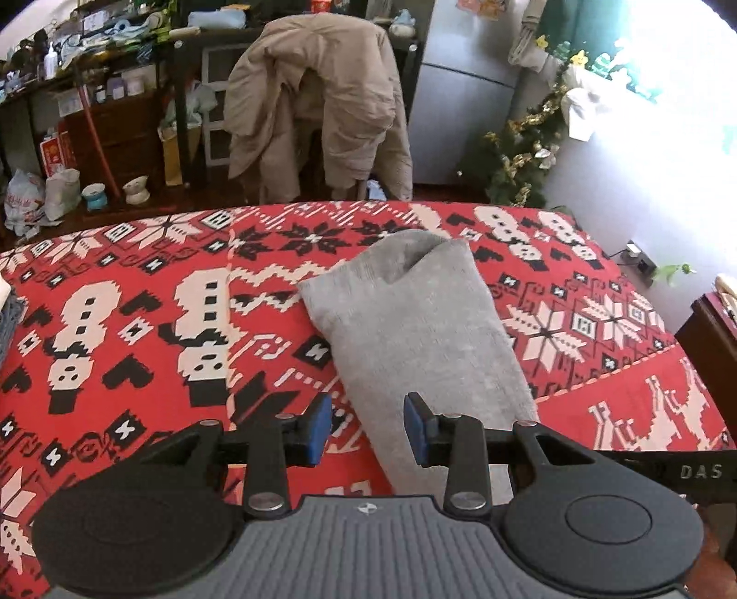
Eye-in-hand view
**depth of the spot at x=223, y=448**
0.084 m

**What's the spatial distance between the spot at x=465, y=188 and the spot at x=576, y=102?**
0.755 m

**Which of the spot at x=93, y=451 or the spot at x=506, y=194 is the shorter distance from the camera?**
The spot at x=93, y=451

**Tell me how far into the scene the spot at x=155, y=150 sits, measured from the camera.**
1.202 m

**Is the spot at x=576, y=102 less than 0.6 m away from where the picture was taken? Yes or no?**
No

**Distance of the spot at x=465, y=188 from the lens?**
1.595 m

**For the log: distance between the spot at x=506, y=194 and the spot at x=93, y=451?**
1.537 m

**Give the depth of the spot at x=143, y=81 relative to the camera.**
0.990 m

